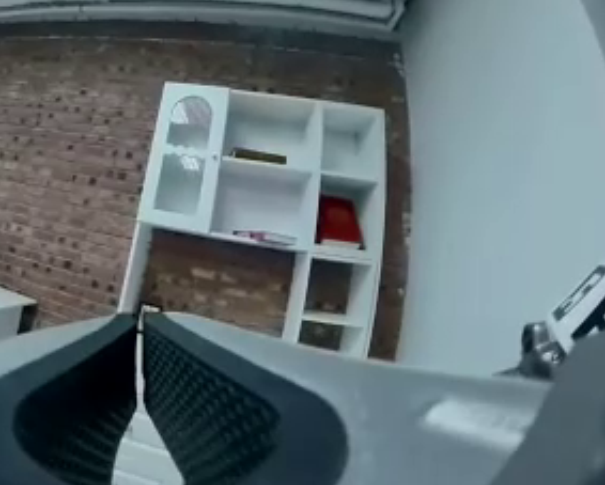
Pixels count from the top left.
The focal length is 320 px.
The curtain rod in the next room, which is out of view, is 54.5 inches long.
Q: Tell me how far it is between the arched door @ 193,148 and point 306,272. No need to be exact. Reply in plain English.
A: The estimated distance from point 306,272 to the arched door @ 193,148 is 0.7 m.
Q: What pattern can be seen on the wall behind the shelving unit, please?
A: A brick pattern
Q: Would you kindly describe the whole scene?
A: A white shelving unit with several open compartments and a glass-fronted door stands against a brick wall, with a plain pale wall to its right. A few items rest on the shelves, including a bright red one. Dark gripper fingers with a textured surface fill the lower left of the view.
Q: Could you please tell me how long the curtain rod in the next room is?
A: The curtain rod in the next room is 54.5 inches long.
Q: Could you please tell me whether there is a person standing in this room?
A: No, there isn't.
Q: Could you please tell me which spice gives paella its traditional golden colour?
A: Saffron
